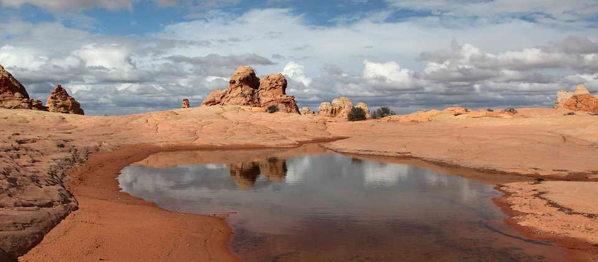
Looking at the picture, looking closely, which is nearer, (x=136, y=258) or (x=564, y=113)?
(x=136, y=258)

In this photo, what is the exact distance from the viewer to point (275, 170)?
89.5 ft

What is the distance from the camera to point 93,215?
12.0 m

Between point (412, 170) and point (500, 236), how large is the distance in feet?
49.0

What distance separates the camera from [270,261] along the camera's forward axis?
1042 cm

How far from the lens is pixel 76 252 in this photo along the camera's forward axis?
28.7 ft

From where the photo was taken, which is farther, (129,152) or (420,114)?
(420,114)

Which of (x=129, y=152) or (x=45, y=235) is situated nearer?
(x=45, y=235)

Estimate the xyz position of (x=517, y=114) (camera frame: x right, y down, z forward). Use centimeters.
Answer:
(3195, -238, 5810)

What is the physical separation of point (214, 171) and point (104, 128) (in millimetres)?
25621

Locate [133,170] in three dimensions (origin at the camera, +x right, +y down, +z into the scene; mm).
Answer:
(-11197, 2698, 26437)

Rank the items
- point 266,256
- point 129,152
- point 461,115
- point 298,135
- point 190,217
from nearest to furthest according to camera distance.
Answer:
point 266,256, point 190,217, point 129,152, point 298,135, point 461,115

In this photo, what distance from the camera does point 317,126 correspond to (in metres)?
56.8

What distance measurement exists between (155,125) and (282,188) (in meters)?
33.0

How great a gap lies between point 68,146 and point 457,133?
34.5m

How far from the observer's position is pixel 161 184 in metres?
21.7

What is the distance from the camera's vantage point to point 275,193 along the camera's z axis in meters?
19.4

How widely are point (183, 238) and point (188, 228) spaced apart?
3.73 ft

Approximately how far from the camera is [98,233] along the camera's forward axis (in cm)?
1023

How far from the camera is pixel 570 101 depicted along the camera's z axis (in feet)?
189

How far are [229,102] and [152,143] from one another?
35.3 metres

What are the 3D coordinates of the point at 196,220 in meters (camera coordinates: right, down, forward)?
(-3.54, 3.10, 13.56)

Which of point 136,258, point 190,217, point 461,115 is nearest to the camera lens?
point 136,258
